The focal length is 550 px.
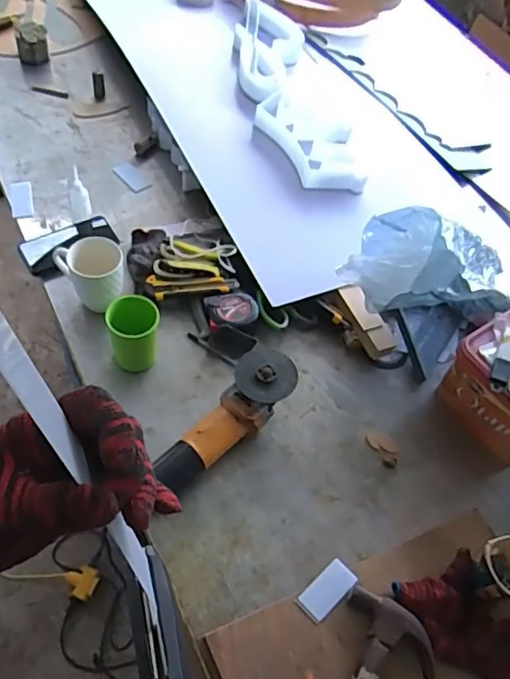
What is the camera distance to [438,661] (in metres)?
0.647

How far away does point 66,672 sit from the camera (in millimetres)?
1177

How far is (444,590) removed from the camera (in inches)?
27.01

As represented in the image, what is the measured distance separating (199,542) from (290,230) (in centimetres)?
64.9

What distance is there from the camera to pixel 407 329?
975 millimetres

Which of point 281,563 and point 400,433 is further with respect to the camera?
point 400,433

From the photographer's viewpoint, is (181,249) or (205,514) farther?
(181,249)

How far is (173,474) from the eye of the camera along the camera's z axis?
2.397ft

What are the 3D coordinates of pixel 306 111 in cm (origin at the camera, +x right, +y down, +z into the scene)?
(9.6, -44.2, 117.7)

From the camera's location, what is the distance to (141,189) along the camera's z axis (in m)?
1.087

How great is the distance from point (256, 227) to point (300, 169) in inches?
5.25

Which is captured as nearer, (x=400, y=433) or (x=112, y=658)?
(x=400, y=433)

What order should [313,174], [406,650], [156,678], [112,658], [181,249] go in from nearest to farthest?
[156,678], [406,650], [181,249], [313,174], [112,658]

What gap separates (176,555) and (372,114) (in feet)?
3.103

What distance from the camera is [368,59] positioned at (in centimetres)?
140.5

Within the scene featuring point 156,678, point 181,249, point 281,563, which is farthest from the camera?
point 181,249

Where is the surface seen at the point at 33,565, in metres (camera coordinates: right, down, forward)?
(-0.563, 0.575, 1.304)

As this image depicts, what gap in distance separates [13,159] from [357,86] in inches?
28.92

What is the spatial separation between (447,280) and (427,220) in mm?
86

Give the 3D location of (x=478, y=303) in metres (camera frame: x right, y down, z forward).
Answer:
(0.357, -0.052, 0.951)

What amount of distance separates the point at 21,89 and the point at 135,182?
0.353m

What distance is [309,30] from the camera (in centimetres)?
137.9

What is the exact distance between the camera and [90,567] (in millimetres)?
1297
